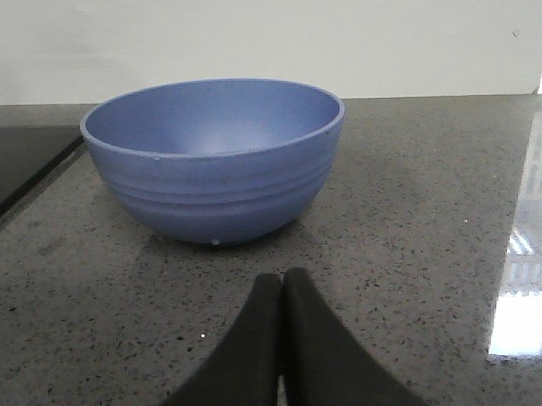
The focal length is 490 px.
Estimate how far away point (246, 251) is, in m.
0.279
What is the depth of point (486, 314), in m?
0.229
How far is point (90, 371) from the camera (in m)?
0.203
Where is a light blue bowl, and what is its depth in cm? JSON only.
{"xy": [215, 161], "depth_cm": 21.8}
